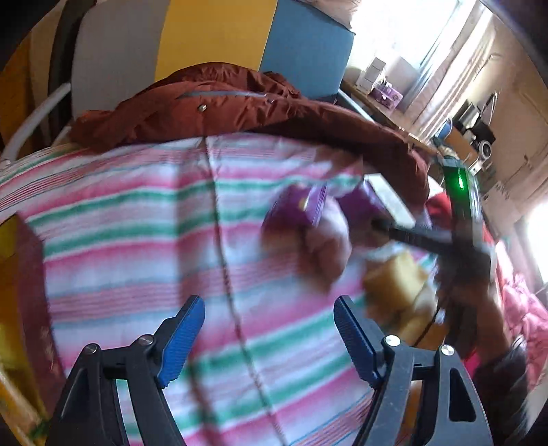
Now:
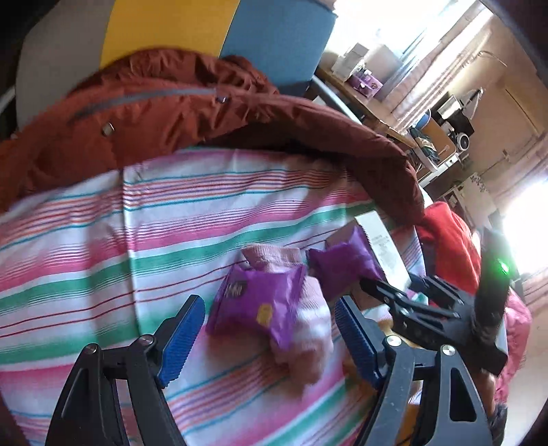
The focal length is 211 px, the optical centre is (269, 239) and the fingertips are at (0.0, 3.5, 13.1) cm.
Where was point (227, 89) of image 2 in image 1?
[272, 95]
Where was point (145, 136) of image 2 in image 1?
[223, 117]
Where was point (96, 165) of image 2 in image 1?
[189, 130]
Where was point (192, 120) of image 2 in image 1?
[253, 112]
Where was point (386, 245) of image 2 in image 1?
[390, 197]
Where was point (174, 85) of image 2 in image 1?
[239, 89]
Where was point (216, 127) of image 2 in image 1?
[269, 117]
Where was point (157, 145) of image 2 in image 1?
[231, 123]
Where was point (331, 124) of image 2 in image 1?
[346, 119]
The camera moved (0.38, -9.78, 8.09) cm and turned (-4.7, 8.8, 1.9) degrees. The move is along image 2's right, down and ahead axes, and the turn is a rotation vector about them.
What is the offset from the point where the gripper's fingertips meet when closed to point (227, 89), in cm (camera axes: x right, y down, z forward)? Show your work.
Match in image 1: (272, 95)
Lens distortion: too large to triangulate
Estimated depth ≈ 20.9 cm
Right of the camera ≈ -5.2 cm
Down from the camera ≈ -18.6 cm
Offset = (right, down, depth) - fingertips = (-5.2, -18.6, 20.9) - (0.0, 3.5, 13.1) = (-5.2, -22.1, 7.8) cm
Between the fingers? no
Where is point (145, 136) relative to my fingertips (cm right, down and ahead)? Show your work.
Match in image 1: (223, 117)
Lens distortion: too large to triangulate
Estimated depth ≈ 14.8 cm
Right of the camera ≈ -11.1 cm
Down from the camera ≈ -9.2 cm
Offset = (right, down, depth) - fingertips = (-11.1, -9.2, 14.8) - (0.0, 3.5, 13.1) = (-11.1, -12.7, 1.7) cm
Between the fingers? no
